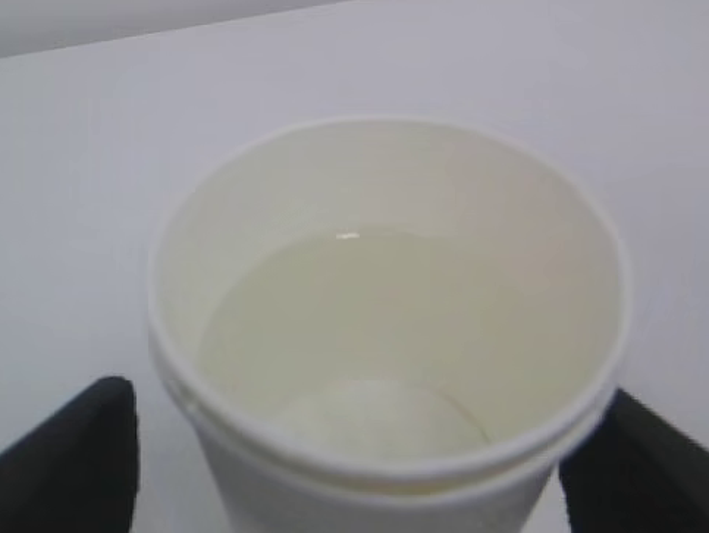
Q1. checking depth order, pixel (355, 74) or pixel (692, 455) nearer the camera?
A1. Pixel (692, 455)

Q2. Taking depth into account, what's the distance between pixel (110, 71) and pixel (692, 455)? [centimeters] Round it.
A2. ~31 cm

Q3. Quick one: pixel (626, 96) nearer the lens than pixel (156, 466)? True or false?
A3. False

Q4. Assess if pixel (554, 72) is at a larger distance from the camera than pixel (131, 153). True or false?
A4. True

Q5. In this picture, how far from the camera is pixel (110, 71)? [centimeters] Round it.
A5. ~33 cm

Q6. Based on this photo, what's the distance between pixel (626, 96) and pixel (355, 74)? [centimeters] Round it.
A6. ~12 cm

